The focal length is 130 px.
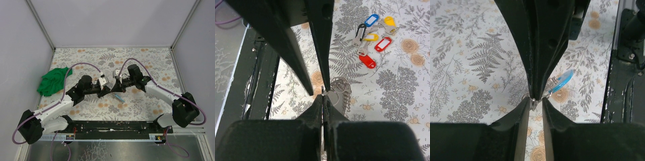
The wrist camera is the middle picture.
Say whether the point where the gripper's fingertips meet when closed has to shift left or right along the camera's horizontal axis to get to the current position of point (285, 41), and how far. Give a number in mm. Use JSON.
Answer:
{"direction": "left", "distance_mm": 27}

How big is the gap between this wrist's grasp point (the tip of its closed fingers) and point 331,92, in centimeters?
16.3

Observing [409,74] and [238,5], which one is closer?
[238,5]

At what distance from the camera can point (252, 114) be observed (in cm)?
32.0

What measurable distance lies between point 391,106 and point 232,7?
0.996 feet

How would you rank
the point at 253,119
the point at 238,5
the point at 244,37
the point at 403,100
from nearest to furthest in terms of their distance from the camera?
the point at 238,5, the point at 403,100, the point at 253,119, the point at 244,37

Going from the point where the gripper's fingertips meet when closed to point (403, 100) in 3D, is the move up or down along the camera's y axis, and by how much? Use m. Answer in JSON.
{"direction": "down", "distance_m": 0.022}

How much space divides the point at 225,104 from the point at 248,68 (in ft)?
0.365

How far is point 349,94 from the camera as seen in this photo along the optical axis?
0.304 meters

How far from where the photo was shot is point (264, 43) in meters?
0.385

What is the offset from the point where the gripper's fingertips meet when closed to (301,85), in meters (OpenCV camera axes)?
(-0.055, -0.011, 0.179)

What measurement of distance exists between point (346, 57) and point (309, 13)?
0.258 m

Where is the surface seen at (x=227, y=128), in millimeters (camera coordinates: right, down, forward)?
(-235, 112, 315)

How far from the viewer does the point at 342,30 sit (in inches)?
14.27

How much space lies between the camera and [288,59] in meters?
0.105

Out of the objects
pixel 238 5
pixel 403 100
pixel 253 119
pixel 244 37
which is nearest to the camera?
pixel 238 5

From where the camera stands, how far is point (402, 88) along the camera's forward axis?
11.47 inches

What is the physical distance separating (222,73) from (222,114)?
12.0 cm

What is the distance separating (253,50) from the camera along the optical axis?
0.376 metres

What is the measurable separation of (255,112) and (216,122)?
0.342 ft

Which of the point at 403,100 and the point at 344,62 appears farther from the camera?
the point at 344,62

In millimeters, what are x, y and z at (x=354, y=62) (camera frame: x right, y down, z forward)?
(77, -48, 327)

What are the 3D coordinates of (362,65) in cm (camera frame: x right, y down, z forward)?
(9.4, -4.1, 32.2)

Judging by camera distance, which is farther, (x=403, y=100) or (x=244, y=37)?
(x=244, y=37)

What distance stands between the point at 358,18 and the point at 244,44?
13.64 inches

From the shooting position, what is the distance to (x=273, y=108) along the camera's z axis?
12.54 inches

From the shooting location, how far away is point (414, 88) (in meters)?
0.287
